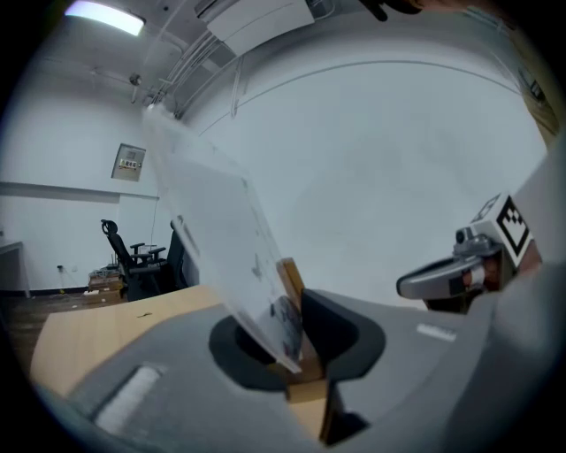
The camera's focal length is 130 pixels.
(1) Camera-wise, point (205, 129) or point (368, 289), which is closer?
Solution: point (368, 289)
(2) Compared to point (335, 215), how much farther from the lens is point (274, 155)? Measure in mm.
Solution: 159 millimeters
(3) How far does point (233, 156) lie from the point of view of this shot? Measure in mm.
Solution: 874 millimeters
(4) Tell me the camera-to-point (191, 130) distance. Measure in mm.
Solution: 1350 millimeters
